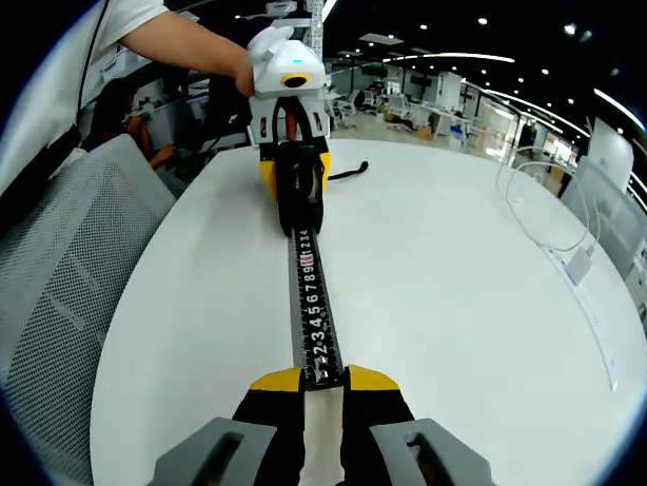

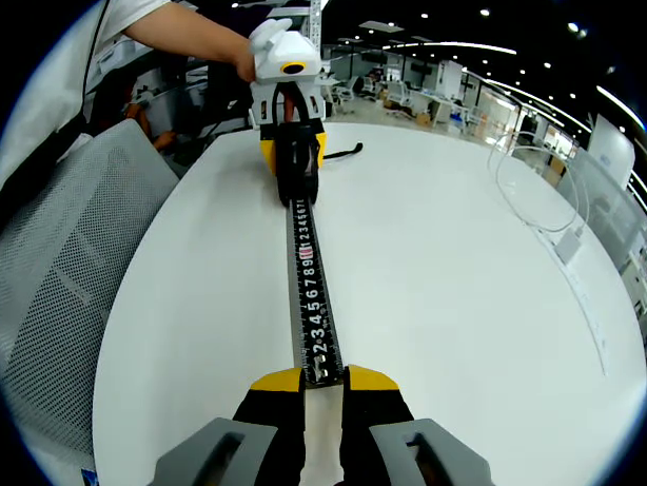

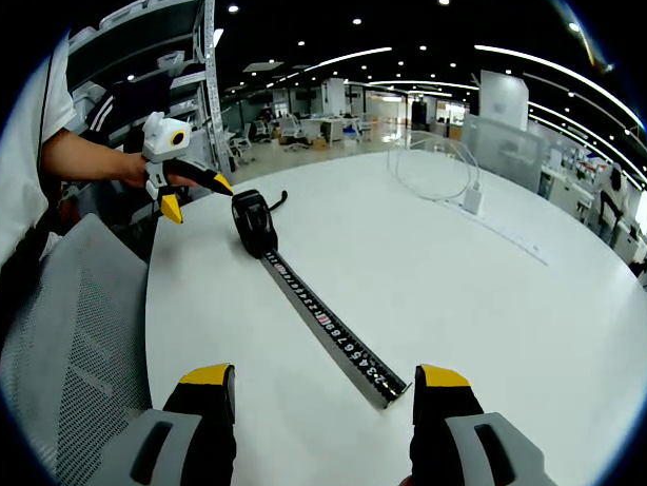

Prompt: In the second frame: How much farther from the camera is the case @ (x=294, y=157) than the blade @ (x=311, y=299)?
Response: 7.1 cm.

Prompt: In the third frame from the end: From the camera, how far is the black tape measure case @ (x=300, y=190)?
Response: 20.4 cm.

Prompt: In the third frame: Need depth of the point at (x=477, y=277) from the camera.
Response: 24.3 cm.

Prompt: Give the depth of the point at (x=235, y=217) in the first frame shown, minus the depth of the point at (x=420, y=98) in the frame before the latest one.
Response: -331.1 cm.

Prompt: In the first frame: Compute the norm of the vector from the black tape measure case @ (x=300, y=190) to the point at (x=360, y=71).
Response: 561.1 cm.

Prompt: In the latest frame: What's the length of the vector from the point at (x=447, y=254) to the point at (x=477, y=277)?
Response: 5.8 cm.

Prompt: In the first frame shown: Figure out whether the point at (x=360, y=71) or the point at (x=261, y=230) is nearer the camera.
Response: The point at (x=261, y=230).

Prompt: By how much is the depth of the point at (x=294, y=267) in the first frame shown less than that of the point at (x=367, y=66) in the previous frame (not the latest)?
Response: 375.0 cm.

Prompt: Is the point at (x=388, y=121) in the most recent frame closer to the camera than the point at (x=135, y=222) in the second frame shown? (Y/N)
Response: N.

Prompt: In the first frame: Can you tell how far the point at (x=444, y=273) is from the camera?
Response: 19.3 cm.

